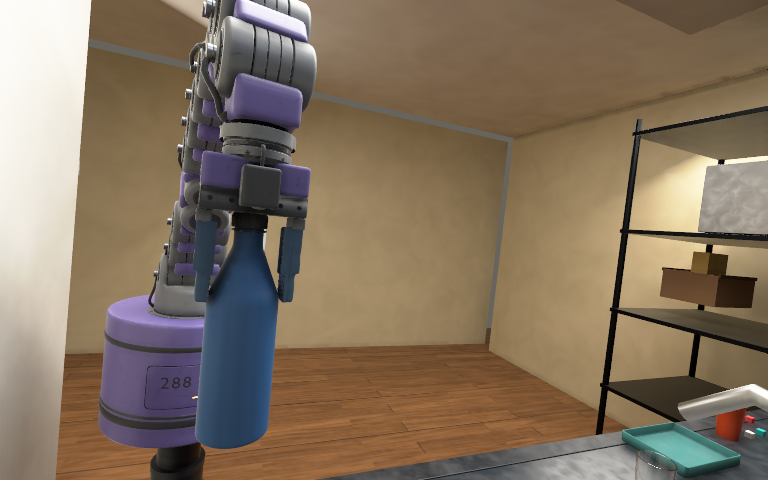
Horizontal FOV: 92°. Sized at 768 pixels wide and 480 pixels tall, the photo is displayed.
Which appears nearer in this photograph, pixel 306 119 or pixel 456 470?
pixel 456 470

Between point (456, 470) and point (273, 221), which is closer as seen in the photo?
point (456, 470)

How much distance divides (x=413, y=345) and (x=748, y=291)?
3180 mm

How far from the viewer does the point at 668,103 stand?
9.710 ft

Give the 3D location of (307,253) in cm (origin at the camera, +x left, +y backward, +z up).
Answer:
(83.0, -403.0, -14.6)

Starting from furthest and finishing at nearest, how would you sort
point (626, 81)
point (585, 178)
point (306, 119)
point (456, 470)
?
point (306, 119) → point (585, 178) → point (626, 81) → point (456, 470)

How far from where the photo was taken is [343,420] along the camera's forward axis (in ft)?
8.819

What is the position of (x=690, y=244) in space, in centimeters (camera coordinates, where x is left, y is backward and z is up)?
(-225.5, -273.4, -3.3)

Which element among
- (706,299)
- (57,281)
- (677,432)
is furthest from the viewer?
(706,299)

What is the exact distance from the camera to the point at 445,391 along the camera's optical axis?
3362 millimetres

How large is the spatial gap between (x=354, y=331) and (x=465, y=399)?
60.10 inches

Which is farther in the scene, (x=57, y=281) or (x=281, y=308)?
(x=281, y=308)

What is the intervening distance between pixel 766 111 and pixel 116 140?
4.425 m

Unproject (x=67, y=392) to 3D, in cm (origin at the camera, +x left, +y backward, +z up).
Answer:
(227.6, -267.2, -109.6)

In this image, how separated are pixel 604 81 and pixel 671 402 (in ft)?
7.374

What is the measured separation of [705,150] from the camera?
2.311m

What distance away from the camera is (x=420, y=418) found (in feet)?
9.294

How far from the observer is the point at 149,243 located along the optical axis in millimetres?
3478

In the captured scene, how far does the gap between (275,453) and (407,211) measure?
9.473 ft

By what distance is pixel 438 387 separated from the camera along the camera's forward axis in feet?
11.260

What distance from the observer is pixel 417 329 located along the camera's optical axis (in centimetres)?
460.1

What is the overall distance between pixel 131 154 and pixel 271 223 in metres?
1.367

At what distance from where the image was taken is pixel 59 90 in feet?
2.900
